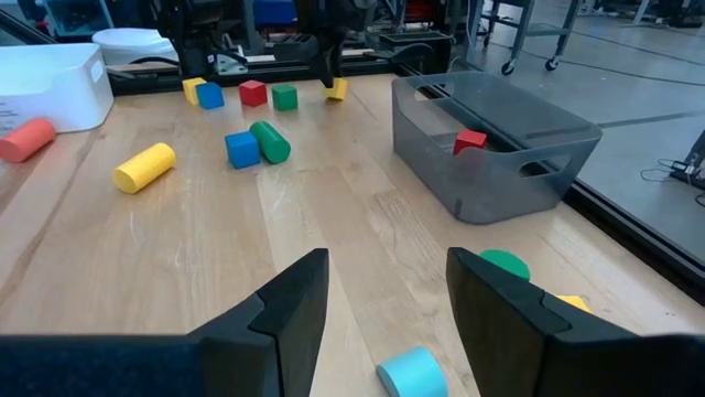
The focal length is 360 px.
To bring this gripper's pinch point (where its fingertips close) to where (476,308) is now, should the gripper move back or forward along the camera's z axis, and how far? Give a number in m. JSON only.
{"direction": "back", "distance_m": 0.025}

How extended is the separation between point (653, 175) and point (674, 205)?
0.300m

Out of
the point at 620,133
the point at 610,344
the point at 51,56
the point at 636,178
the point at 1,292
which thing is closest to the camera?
the point at 610,344

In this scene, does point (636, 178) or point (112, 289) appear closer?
point (112, 289)

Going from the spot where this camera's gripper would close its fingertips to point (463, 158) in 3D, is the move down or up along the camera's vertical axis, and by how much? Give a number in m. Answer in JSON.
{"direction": "up", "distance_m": 0.055}

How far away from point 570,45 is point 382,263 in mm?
5047

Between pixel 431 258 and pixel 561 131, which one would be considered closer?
pixel 431 258

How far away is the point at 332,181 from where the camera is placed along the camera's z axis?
15.53 inches

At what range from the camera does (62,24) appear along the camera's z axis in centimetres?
207.2

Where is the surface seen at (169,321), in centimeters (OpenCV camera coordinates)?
(-12.9, 8.4, 24.7)

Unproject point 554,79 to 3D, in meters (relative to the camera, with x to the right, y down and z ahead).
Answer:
(1.943, -1.169, 3.420)

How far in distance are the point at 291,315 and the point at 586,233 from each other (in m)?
0.355

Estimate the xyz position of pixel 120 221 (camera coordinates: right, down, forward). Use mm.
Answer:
(-218, 19, 330)

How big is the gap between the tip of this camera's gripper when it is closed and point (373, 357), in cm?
14.6

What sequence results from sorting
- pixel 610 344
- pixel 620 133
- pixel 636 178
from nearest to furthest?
1. pixel 610 344
2. pixel 636 178
3. pixel 620 133

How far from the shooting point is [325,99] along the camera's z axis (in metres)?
0.591

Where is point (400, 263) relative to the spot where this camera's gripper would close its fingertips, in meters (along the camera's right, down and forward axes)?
(0.028, 0.033, 0.189)

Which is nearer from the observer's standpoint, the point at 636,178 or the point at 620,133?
the point at 636,178

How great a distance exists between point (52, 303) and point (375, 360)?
0.236 meters

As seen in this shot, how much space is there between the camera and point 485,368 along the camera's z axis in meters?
0.081

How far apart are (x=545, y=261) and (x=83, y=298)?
36.7 cm

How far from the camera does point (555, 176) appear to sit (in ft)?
1.086

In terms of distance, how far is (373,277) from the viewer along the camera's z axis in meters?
0.284

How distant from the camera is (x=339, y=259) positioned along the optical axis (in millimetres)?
299

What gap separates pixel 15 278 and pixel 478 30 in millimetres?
4515

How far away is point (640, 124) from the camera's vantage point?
8.716 ft

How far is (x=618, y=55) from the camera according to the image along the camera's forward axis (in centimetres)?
390.5
